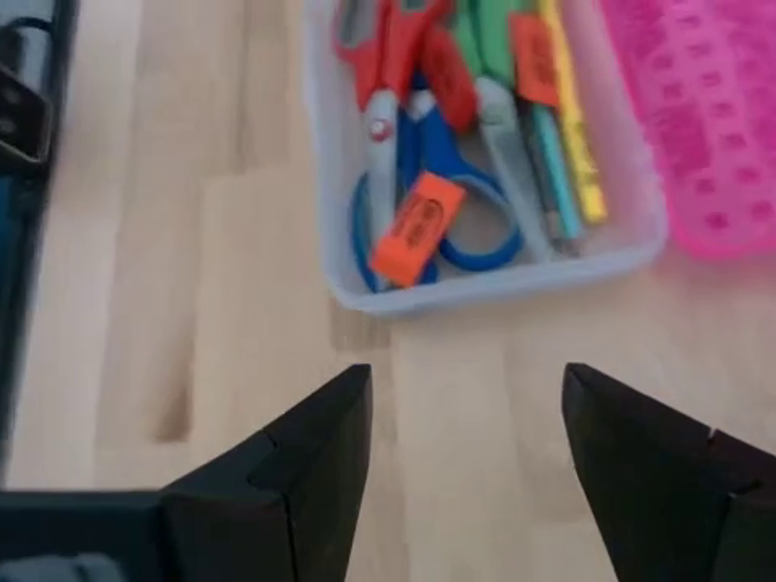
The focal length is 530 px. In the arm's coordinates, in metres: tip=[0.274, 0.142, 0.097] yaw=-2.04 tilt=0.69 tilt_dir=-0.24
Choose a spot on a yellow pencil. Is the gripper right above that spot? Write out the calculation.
Yellow pencil: at (569, 112)
Going straight down, the gripper lands at: (492, 423)
Offset right in the picture: about 0.041 m
Offset up in the picture: about 0.138 m
Picture right, in the arm's axes = (cos(yaw), sin(yaw)) = (cos(-2.04), sin(-2.04)) = (-0.452, -0.892)
Picture up, in the arm's axes = (-sin(yaw), cos(yaw)) = (0.892, -0.452)
Move = offset right * picture right + offset up * picture up = 0.041 * (-0.452, -0.892) + 0.138 * (0.892, -0.452) = (0.105, -0.099) m
Goal = tip + move = (0.274, 0.142) + (0.105, -0.099) = (0.379, 0.043) m
Distance to move = sqrt(0.105^2 + (-0.099)^2) = 0.144 m
Lined up (within 0.02 m)? 0.144 >= 0.02, so no
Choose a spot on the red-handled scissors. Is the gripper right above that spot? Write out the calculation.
Red-handled scissors: at (379, 25)
Going straight down, the gripper lands at: (492, 423)
Offset right in the picture: about -0.047 m
Offset up in the picture: about 0.192 m
Picture right, in the arm's axes = (cos(yaw), sin(yaw)) = (cos(-2.04), sin(-2.04)) = (-0.452, -0.892)
Picture up, in the arm's axes = (-sin(yaw), cos(yaw)) = (0.892, -0.452)
Move = offset right * picture right + offset up * picture up = -0.047 * (-0.452, -0.892) + 0.192 * (0.892, -0.452) = (0.193, -0.045) m
Goal = tip + move = (0.274, 0.142) + (0.193, -0.045) = (0.467, 0.097) m
Distance to move = sqrt(0.193^2 + (-0.045)^2) = 0.198 m
Lined up (within 0.02 m)? 0.198 >= 0.02, so no
